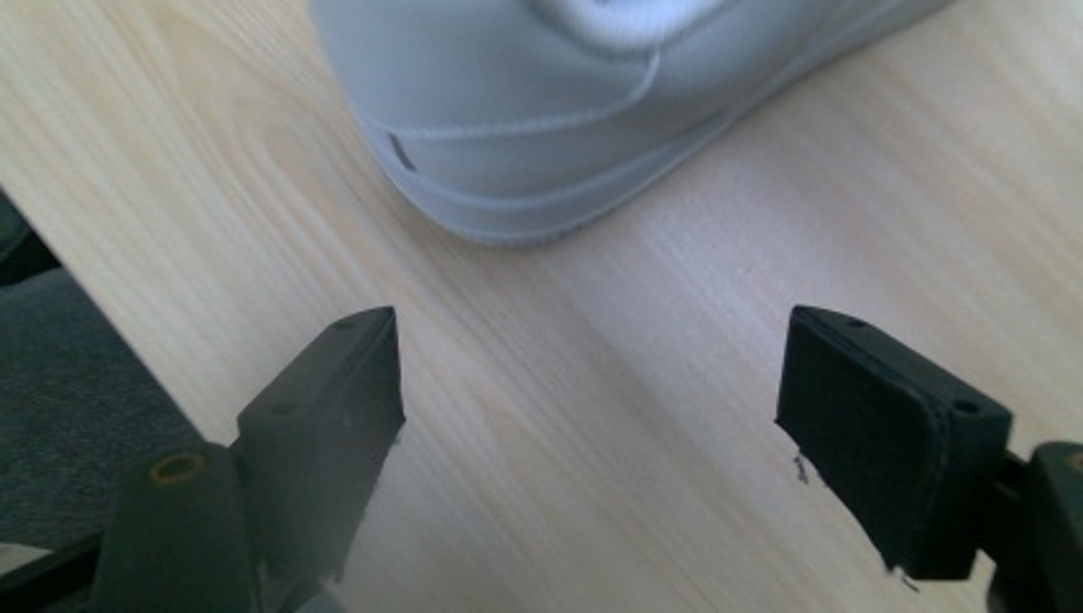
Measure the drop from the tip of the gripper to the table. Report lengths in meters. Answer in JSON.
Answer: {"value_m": 0.051}
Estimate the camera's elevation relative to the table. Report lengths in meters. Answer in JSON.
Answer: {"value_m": 0.164}
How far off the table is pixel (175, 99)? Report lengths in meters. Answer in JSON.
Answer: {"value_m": 0.000}
